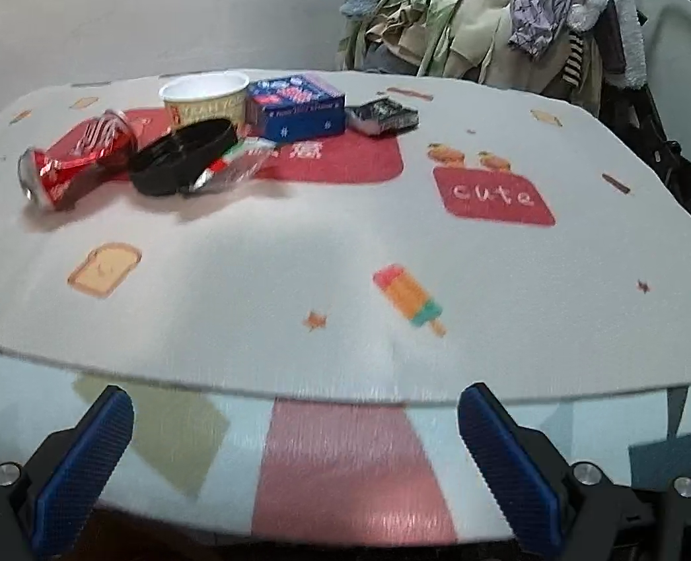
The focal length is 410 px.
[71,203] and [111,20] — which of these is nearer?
[71,203]

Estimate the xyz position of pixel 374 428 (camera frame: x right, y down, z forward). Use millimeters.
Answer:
(13, 64, 168)

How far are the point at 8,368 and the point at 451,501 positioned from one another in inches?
9.32

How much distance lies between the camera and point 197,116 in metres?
0.316

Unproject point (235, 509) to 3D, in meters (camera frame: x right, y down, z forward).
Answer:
(-0.043, 0.095, 0.144)

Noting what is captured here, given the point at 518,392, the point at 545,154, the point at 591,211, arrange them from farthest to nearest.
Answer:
1. the point at 545,154
2. the point at 591,211
3. the point at 518,392

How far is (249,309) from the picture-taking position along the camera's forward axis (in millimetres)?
209

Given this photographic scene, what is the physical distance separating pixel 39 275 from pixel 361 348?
21.4 centimetres

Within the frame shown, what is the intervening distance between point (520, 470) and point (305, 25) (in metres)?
1.273

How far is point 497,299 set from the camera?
0.737 ft

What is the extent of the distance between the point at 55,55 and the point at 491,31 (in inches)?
47.35

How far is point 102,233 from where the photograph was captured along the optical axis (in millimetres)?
248

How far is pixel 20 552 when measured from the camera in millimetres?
38

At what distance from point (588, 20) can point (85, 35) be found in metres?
1.313

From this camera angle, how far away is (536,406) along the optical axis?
17.6 cm

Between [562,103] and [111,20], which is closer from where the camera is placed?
[562,103]

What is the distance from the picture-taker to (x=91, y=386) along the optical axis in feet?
0.549

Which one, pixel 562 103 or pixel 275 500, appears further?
pixel 562 103

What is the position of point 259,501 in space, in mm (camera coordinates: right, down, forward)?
(-33, 91, 147)

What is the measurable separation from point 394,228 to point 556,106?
452 millimetres

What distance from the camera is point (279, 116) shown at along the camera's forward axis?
33.1 centimetres

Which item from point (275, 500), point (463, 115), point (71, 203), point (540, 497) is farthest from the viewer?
point (463, 115)

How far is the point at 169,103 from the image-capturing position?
31.1cm
